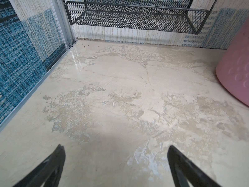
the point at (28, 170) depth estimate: 5.4 inches
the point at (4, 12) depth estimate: 7.7 inches
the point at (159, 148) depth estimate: 6.6 inches
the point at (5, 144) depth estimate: 6.1 inches
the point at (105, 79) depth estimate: 10.2 inches
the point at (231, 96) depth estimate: 9.7 inches
